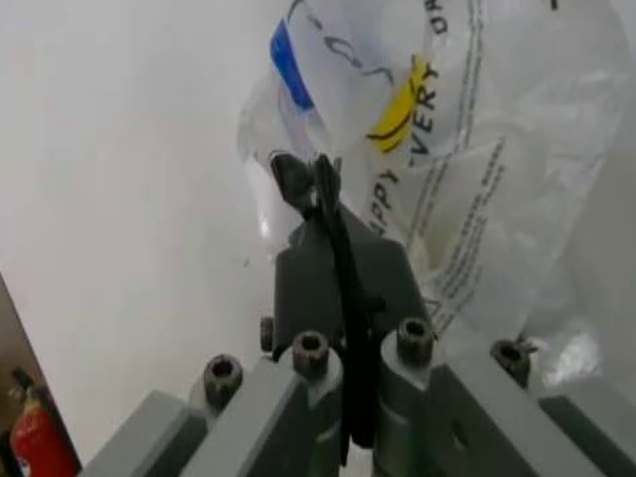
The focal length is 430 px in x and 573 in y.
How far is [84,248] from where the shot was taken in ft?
2.461

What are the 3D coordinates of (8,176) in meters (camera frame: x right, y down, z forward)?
(-0.578, -0.087, 0.760)

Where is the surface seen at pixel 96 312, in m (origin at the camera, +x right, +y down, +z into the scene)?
(-0.411, 0.103, 0.774)

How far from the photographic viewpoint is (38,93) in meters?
0.704

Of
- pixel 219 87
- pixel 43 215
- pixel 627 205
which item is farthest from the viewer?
pixel 43 215

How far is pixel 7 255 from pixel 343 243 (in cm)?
91.8

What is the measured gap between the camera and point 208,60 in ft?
2.025

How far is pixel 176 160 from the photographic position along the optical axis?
66.5 cm

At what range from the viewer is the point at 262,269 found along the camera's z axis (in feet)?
2.166

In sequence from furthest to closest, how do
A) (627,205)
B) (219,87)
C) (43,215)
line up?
(43,215) → (219,87) → (627,205)

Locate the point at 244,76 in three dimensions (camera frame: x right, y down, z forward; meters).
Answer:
(-0.105, -0.173, 0.607)

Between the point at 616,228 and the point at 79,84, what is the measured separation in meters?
0.775

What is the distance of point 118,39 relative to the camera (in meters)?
0.647

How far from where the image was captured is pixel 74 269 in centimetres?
76.8

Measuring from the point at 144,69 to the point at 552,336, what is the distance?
61.3 cm

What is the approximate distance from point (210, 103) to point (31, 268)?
47.0 centimetres

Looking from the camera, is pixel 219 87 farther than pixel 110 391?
No

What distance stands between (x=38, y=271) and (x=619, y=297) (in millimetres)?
928

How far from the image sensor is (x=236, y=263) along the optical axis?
0.671 m

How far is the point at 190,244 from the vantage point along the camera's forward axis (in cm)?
68.8

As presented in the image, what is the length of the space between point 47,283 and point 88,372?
0.152 metres

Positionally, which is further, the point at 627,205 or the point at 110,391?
the point at 110,391
